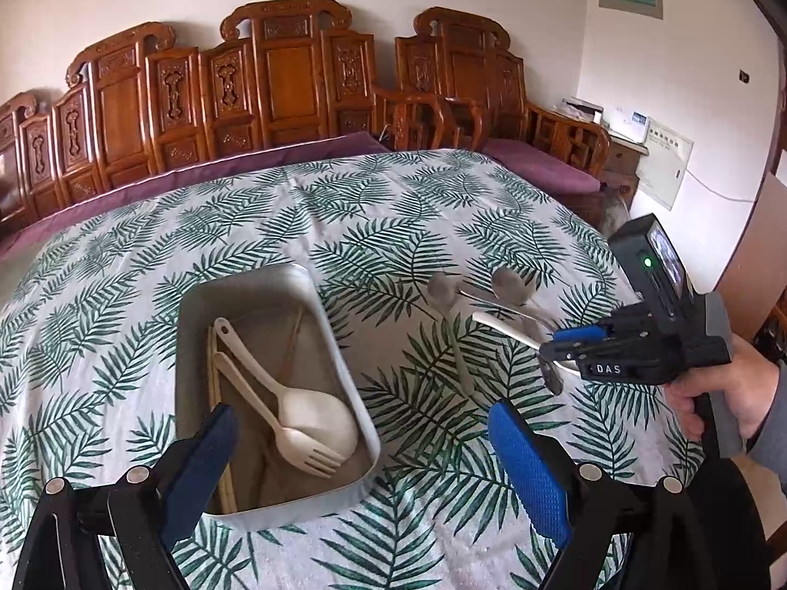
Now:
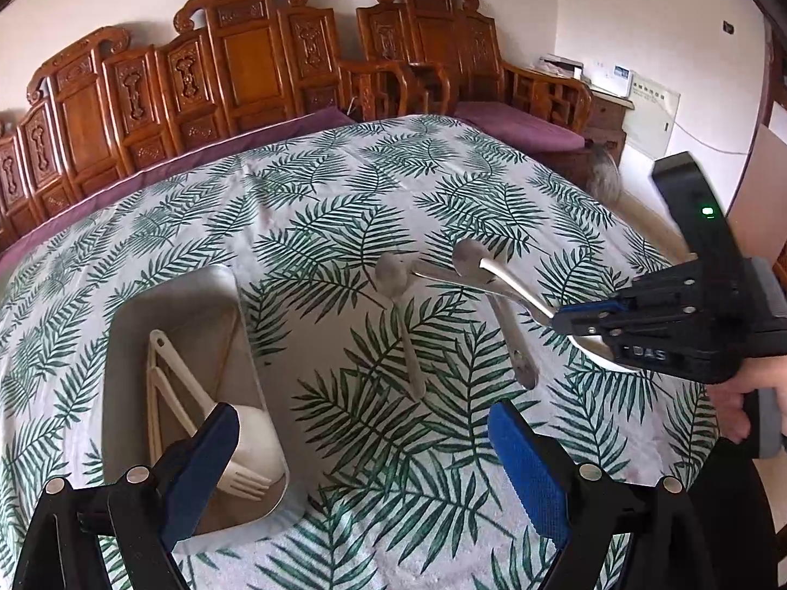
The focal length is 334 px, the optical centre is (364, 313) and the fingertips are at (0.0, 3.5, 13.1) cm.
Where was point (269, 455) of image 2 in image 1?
[346, 435]
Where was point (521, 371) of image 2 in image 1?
[549, 379]
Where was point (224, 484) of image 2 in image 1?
[297, 461]
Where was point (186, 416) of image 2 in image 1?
[258, 399]
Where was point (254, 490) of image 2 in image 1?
[327, 467]
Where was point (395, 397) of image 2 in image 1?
[448, 393]
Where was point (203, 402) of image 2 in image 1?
[272, 388]
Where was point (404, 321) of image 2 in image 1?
[453, 332]
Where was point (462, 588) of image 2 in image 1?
[507, 557]
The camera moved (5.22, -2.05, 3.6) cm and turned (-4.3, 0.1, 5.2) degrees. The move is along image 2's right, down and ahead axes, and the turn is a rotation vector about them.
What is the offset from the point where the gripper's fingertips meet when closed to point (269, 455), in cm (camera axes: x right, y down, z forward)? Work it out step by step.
Same point in image 1: (346, 435)
Lens distortion: too large to triangulate
Estimated depth ≈ 19.0 cm
Right of the camera ≈ -5.9 cm
Down from the camera ≈ 8.9 cm
Offset = (right, down, depth) − fingertips = (-5.9, 8.9, 19.0) − (0.0, 3.5, 13.1) = (-5.9, 5.4, 5.9) cm
Is that point where the fingertips would close? no
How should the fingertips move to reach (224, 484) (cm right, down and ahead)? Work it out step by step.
Same point in image 1: (297, 461)
Lens distortion: too large to triangulate
Estimated depth ≈ 17.6 cm
Right of the camera ≈ -8.8 cm
Down from the camera ≈ 10.7 cm
Offset = (right, down, depth) − fingertips = (-8.8, 10.7, 17.6) − (0.0, 3.5, 13.1) = (-8.8, 7.2, 4.5) cm
Is that point where the fingertips would close? no
